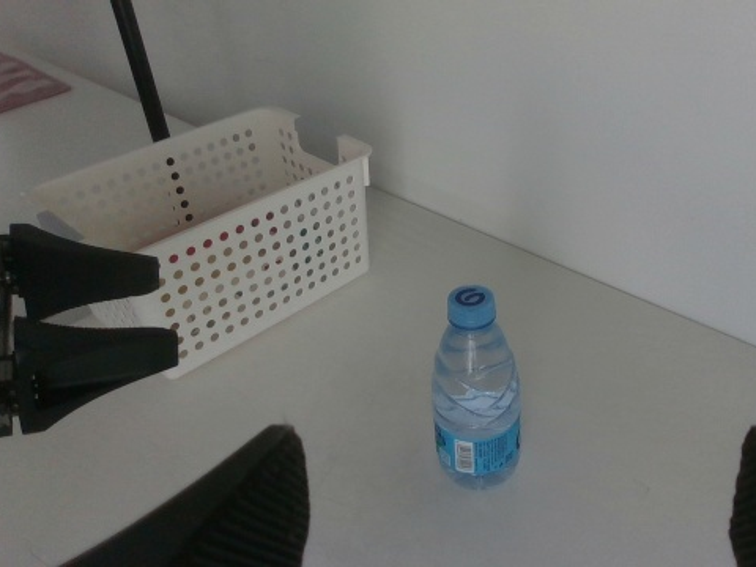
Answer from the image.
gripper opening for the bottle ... 0.060 m
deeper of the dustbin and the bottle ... The dustbin
